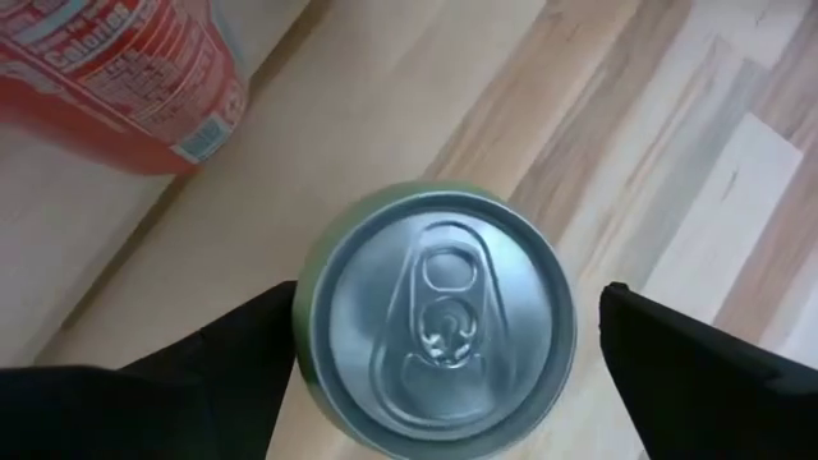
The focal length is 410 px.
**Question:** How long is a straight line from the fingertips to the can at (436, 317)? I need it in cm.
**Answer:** 2.9 centimeters

